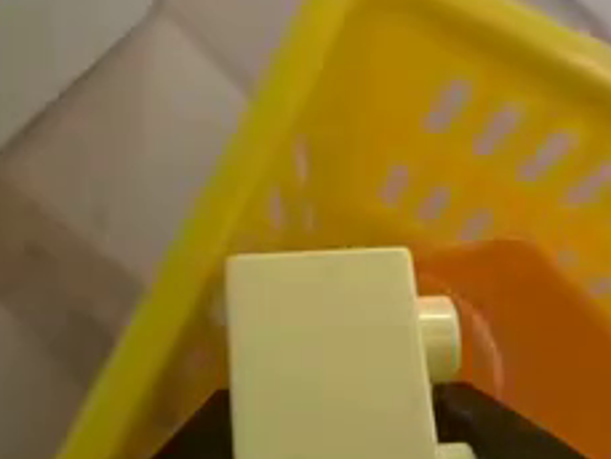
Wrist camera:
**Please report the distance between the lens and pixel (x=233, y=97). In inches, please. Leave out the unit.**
6.0

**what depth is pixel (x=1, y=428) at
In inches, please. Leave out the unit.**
5.3

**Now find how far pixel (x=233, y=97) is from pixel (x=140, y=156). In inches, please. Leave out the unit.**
0.8

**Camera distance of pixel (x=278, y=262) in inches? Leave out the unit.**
3.5

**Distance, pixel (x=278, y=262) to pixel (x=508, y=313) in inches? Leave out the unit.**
1.6

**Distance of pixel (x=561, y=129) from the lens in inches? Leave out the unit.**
4.2

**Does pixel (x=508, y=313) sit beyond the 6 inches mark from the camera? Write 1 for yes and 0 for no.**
0

